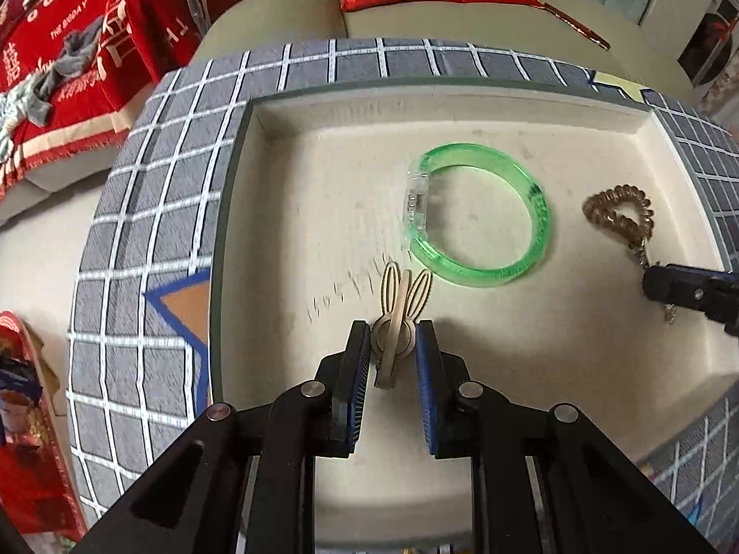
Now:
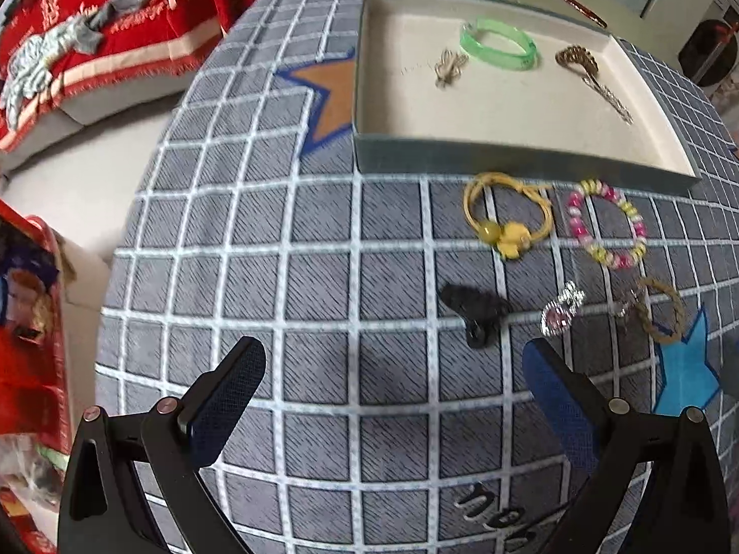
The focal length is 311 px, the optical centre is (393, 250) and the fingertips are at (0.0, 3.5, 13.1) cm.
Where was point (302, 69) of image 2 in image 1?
[173, 292]
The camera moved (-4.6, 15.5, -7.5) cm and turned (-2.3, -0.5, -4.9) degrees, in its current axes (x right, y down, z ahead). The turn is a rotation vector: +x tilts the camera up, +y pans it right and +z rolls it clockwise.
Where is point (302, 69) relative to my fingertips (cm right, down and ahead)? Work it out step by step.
In image 1: (173, 292)
Lens distortion: too large to triangulate
Depth by eye ≈ 21.7 cm
Right of the camera ≈ -7.5 cm
Down from the camera ≈ -14.9 cm
From the fingertips = (right, down, depth) − fingertips = (-7.5, -14.9, 21.7) − (0.0, 3.5, 13.1) = (-7.5, -18.4, 8.6) cm
Between the fingers? no
